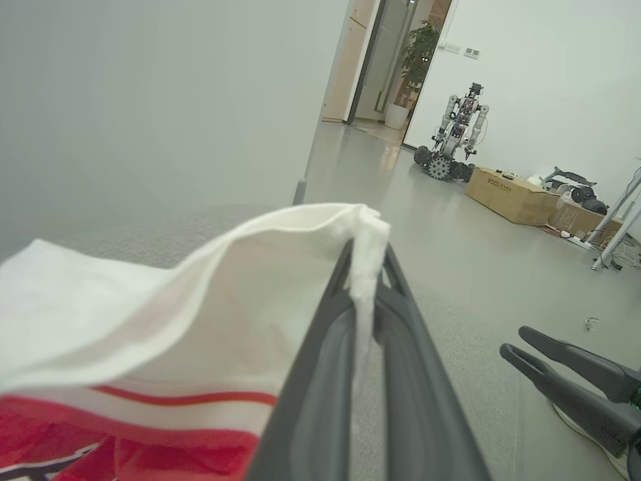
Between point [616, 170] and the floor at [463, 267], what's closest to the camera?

The floor at [463, 267], by the look of it.

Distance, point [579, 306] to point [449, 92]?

Close to 245.0 centimetres.

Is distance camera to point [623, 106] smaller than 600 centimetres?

Yes

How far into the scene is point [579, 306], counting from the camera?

Its depth is about 129.5 centimetres.

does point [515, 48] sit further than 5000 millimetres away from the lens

No

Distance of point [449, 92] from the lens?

Somewhere near 301.4 centimetres.

